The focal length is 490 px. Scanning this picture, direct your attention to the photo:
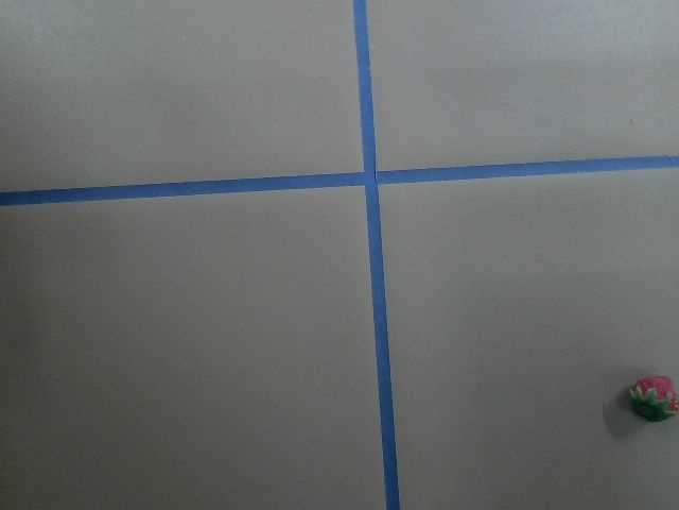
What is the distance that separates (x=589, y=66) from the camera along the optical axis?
380 millimetres

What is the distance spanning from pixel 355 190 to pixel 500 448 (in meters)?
0.220

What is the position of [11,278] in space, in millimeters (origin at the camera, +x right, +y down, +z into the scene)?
(-239, 15, 358)

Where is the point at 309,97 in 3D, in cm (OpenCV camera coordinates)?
(-2.3, -12.1, 37.1)

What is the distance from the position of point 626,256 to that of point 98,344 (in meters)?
0.400

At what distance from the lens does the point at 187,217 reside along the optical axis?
1.196 feet

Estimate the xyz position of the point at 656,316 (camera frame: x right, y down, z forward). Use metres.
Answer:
(0.241, 0.044, 0.375)

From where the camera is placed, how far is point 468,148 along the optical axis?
374mm

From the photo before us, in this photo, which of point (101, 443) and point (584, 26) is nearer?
point (101, 443)

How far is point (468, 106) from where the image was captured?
37.5 cm

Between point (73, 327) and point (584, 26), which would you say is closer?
point (73, 327)

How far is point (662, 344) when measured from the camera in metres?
0.374

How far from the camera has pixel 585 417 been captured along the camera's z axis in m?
0.370

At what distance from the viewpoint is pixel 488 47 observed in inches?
14.88

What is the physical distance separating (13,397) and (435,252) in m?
0.326

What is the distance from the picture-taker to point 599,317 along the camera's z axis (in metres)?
0.373

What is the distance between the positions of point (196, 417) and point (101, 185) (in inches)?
7.23

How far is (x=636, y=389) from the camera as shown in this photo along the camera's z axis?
0.357 meters

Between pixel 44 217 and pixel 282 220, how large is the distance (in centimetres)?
17.4

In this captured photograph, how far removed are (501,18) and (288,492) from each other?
1.281ft
